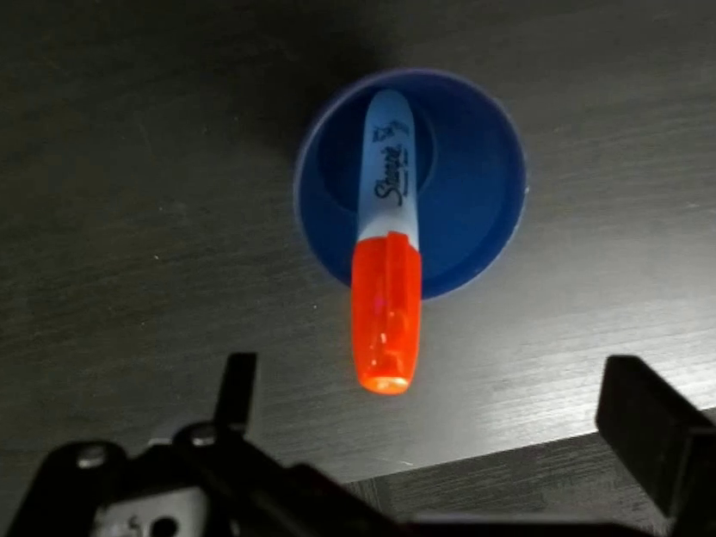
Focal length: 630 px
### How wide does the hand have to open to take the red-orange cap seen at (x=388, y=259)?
To grasp the red-orange cap seen at (x=388, y=259), the gripper must open about 2.0 centimetres.

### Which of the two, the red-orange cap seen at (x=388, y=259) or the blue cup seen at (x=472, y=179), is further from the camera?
Seen from the camera, of the red-orange cap seen at (x=388, y=259) and the blue cup seen at (x=472, y=179) the further one is the blue cup.

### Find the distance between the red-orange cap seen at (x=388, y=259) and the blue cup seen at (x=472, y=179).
Between the red-orange cap seen at (x=388, y=259) and the blue cup seen at (x=472, y=179), the distance is 6.7 centimetres.

